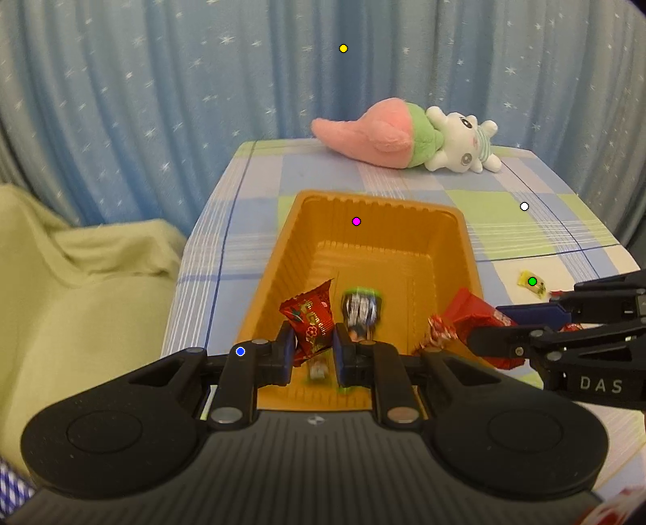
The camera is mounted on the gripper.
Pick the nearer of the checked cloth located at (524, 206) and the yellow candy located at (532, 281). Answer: The yellow candy sits closer.
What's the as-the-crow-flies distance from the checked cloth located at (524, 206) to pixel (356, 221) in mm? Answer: It's about 358mm.
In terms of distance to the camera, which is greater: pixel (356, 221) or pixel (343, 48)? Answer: Farther: pixel (343, 48)
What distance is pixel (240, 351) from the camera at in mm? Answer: Roughly 94mm.
